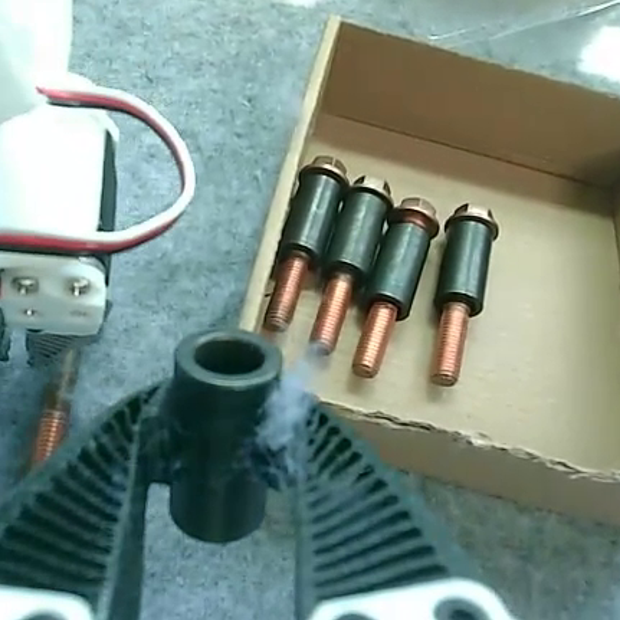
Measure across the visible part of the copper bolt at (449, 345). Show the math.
Actual span: about 3.2 cm
Endpoints: (443, 386), (457, 302)
Span in pixels = sqrt((457 - 443)^2 + (386 - 302)^2) = 85 px
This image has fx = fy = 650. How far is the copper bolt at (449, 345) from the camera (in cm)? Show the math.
Depth = focal length * actual span / span in pixels = 650 * 3.2 / 85 = 24.5 cm
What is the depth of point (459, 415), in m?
0.23
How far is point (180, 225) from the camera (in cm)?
25.4
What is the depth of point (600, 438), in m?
0.23
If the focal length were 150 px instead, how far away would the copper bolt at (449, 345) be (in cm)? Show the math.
Depth = focal length * actual span / span in pixels = 150 * 3.2 / 85 = 5.6 cm
